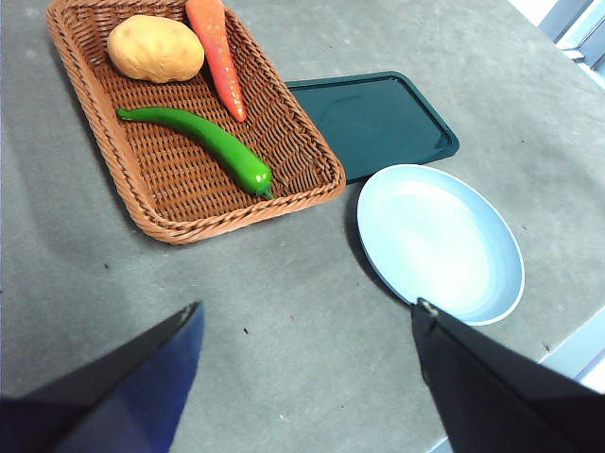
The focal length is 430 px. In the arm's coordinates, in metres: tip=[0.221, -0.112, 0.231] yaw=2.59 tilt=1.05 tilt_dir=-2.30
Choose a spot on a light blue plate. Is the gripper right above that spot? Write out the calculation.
Light blue plate: pixel (440, 243)
Spot straight below the gripper: below the image
Gap right in the image ≈ 0.218 m
Gap up in the image ≈ 0.221 m
Image right, in the arm's axes = (cos(yaw), sin(yaw)) = (cos(2.59), sin(2.59)) = (-0.852, 0.524)
Image up, in the arm's axes = (-sin(yaw), cos(yaw)) = (-0.524, -0.852)
Move = gap right × image right + gap up × image up = 0.218 × (-0.852, 0.524) + 0.221 × (-0.524, -0.852) = (-0.302, -0.074) m
Target = tip + move = (0.221, -0.112) + (-0.302, -0.074) = (-0.081, -0.186) m
Distance to move = √((-0.302)² + (-0.074)²) = 0.311 m
Lined up (within 0.02 m)? 0.311 ≥ 0.02, so no
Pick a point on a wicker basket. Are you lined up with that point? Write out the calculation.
Wicker basket: pixel (152, 210)
Spot straight below the gripper: below the image
Gap right in the image ≈ -0.075 m
Gap up in the image ≈ 0.141 m
Image right, in the arm's axes = (cos(yaw), sin(yaw)) = (cos(2.59), sin(2.59)) = (-0.852, 0.524)
Image up, in the arm's axes = (-sin(yaw), cos(yaw)) = (-0.524, -0.852)
Move = gap right × image right + gap up × image up = -0.075 × (-0.852, 0.524) + 0.141 × (-0.524, -0.852) = (-0.010, -0.159) m
Target = tip + move = (0.221, -0.112) + (-0.010, -0.159) = (0.211, -0.271) m
Distance to move = √((-0.010)² + (-0.159)²) = 0.159 m
Lined up (within 0.02 m)? 0.159 ≥ 0.02, so no
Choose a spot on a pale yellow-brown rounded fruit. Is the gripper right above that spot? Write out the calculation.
Pale yellow-brown rounded fruit: pixel (156, 48)
Spot straight below the gripper: below the image
Gap right in the image ≈ -0.112 m
Gap up in the image ≈ 0.335 m
Image right, in the arm's axes = (cos(yaw), sin(yaw)) = (cos(2.59), sin(2.59)) = (-0.852, 0.524)
Image up, in the arm's axes = (-sin(yaw), cos(yaw)) = (-0.524, -0.852)
Move = gap right × image right + gap up × image up = -0.112 × (-0.852, 0.524) + 0.335 × (-0.524, -0.852) = (-0.080, -0.344) m
Target = tip + move = (0.221, -0.112) + (-0.080, -0.344) = (0.141, -0.456) m
Distance to move = √((-0.080)² + (-0.344)²) = 0.353 m
Lined up (within 0.02 m)? 0.353 ≥ 0.02, so no
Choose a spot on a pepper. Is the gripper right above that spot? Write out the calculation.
Pepper: pixel (221, 143)
Spot straight below the gripper: below the image
Gap right in the image ≈ -0.035 m
Gap up in the image ≈ 0.255 m
Image right, in the arm's axes = (cos(yaw), sin(yaw)) = (cos(2.59), sin(2.59)) = (-0.852, 0.524)
Image up, in the arm's axes = (-sin(yaw), cos(yaw)) = (-0.524, -0.852)
Move = gap right × image right + gap up × image up = -0.035 × (-0.852, 0.524) + 0.255 × (-0.524, -0.852) = (-0.104, -0.236) m
Target = tip + move = (0.221, -0.112) + (-0.104, -0.236) = (0.117, -0.348) m
Distance to move = √((-0.104)² + (-0.236)²) = 0.258 m
Lined up (within 0.02 m)? 0.258 ≥ 0.02, so no
